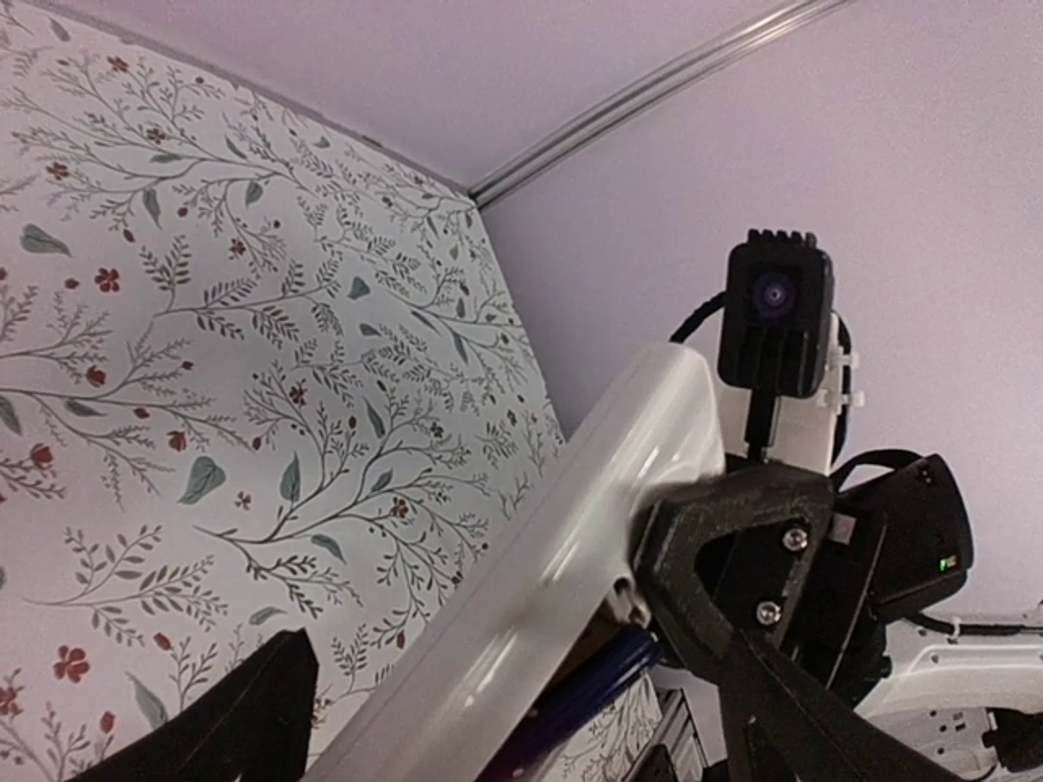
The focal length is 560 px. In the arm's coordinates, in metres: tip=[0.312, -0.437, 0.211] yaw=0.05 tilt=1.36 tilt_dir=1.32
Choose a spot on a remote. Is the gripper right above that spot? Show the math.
Remote: pixel (538, 571)
Going straight down, the gripper lands at: (518, 670)
Offset right in the image ~ -0.014 m, ignoring height (the point only appears right of the landing spot because of the viewpoint)
Offset up in the image ~ 0.012 m
Image right, in the arm's axes = (cos(yaw), sin(yaw)) = (cos(0.05), sin(0.05)) = (0.999, 0.050)
Image up, in the arm's axes = (-sin(yaw), cos(yaw)) = (-0.050, 0.999)
Move = offset right * image right + offset up * image up = -0.014 * (0.999, 0.050) + 0.012 * (-0.050, 0.999) = (-0.015, 0.011) m
Target = tip + move = (0.312, -0.437) + (-0.015, 0.011) = (0.297, -0.426) m
Length of the move = sqrt((-0.015)**2 + 0.011**2) = 0.019 m
Lined up (within 0.02 m)? 0.019 < 0.02, so yes
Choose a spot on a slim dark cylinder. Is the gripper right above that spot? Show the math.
Slim dark cylinder: pixel (628, 660)
Going straight down, the gripper lands at: (518, 670)
Offset right in the image ~ 0.015 m
Offset up in the image ~ 0.002 m
Image right, in the arm's axes = (cos(yaw), sin(yaw)) = (cos(0.05), sin(0.05)) = (0.999, 0.050)
Image up, in the arm's axes = (-sin(yaw), cos(yaw)) = (-0.050, 0.999)
Move = offset right * image right + offset up * image up = 0.015 * (0.999, 0.050) + 0.002 * (-0.050, 0.999) = (0.015, 0.003) m
Target = tip + move = (0.312, -0.437) + (0.015, 0.003) = (0.327, -0.434) m
Length of the move = sqrt(0.015**2 + 0.003**2) = 0.015 m
Lined up (within 0.02 m)? 0.015 < 0.02, so yes
